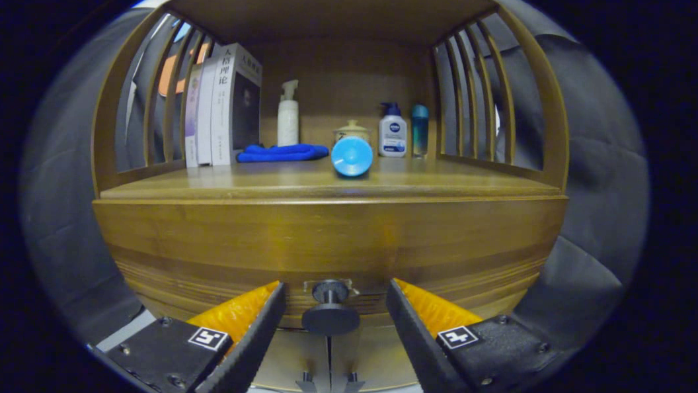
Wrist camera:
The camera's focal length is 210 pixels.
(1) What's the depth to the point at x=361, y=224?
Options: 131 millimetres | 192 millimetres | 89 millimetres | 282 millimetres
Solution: 131 millimetres
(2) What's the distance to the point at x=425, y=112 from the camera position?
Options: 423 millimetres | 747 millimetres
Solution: 423 millimetres
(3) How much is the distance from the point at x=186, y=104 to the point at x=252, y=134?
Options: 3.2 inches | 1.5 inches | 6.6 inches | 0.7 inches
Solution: 6.6 inches
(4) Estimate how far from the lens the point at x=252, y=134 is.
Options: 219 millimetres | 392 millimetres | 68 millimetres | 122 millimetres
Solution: 392 millimetres
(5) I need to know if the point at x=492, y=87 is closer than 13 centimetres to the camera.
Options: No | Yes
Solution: No
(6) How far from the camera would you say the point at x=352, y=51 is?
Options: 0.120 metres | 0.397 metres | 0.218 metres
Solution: 0.397 metres
